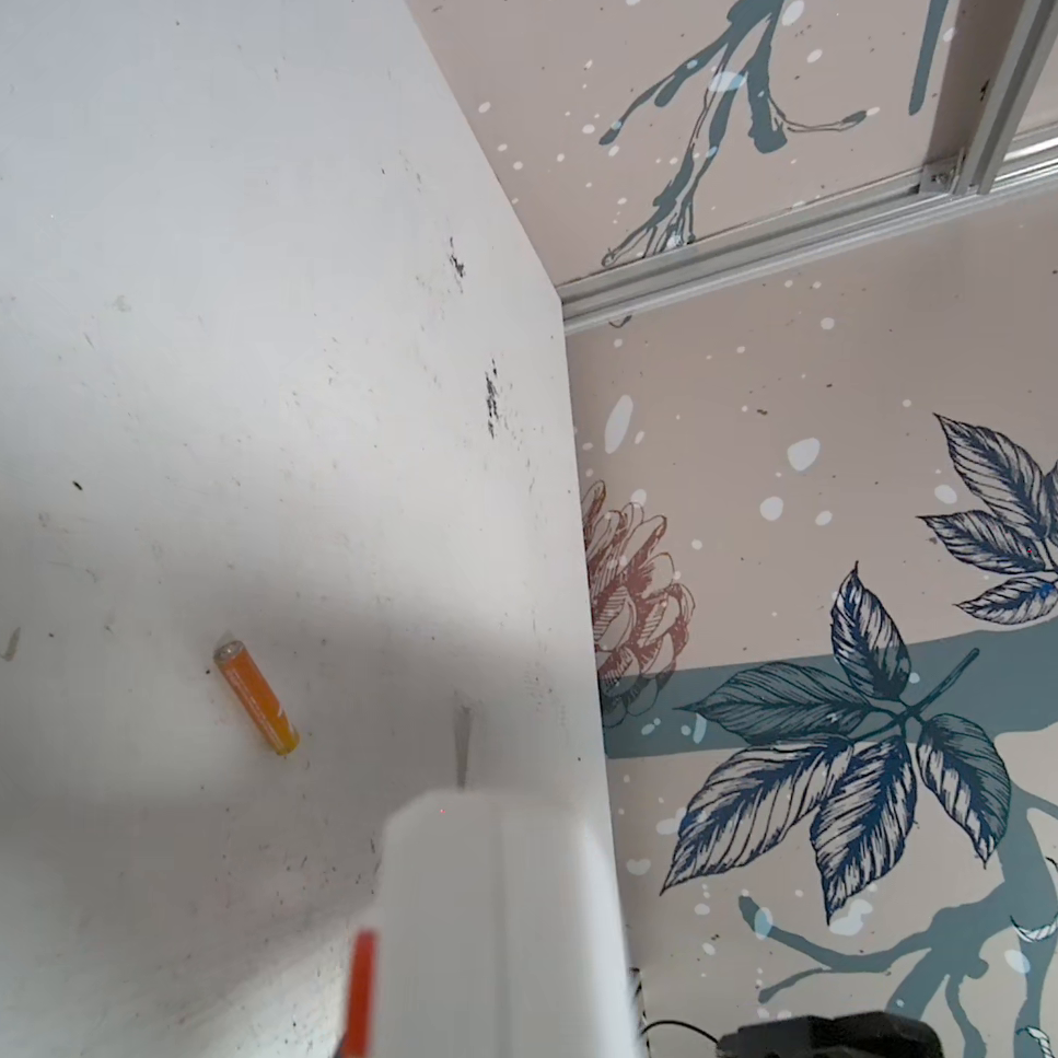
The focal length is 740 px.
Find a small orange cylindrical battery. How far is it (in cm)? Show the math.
Position in the image: (231, 655)
Edges: (223, 645), (292, 749)
Span in pixels = sqrt((292 - 223)^2 + (749 - 645)^2) = 125 px
Real span ≈ 4.4 cm
Depth = focal length * real span / span in pixels = 740 * 4.4 / 125 = 26.0 cm
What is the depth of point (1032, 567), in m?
0.688
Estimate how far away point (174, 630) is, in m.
0.230
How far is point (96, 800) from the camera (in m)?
0.196
